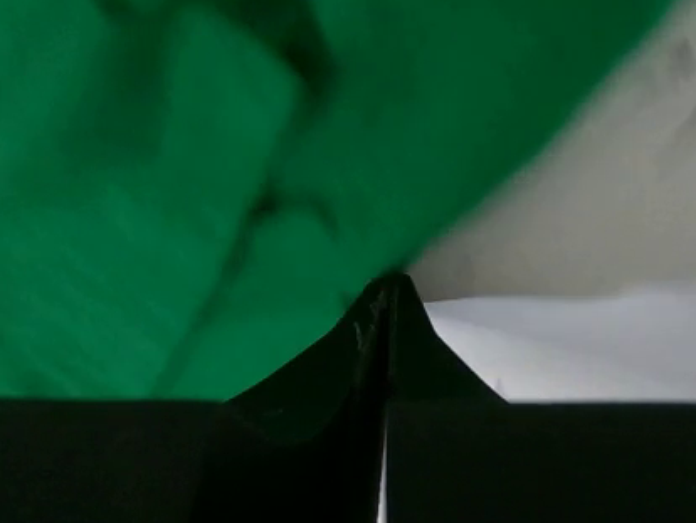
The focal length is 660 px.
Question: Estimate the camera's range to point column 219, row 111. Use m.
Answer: Somewhere near 0.143 meters.

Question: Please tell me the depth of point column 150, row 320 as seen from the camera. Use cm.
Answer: 18.8 centimeters.

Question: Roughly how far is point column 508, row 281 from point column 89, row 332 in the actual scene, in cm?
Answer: The distance is about 12.6 centimeters.

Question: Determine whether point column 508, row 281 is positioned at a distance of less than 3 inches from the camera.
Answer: Nope.

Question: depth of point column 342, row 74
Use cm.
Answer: 12.7 centimeters.

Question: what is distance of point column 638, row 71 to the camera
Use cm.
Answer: Maybe 10.5 centimeters.

